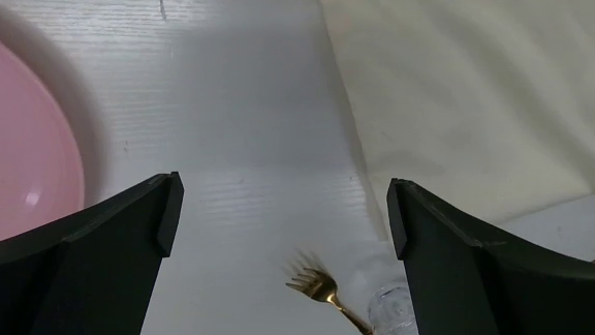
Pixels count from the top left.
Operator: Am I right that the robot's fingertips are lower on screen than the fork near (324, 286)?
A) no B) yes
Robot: A
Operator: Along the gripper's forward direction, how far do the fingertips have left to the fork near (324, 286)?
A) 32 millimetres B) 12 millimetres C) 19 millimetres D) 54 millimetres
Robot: A
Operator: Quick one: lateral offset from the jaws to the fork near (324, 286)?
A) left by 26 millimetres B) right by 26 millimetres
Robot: B
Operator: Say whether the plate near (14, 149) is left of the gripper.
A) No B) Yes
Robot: B
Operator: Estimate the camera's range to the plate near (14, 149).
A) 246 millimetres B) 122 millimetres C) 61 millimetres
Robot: A
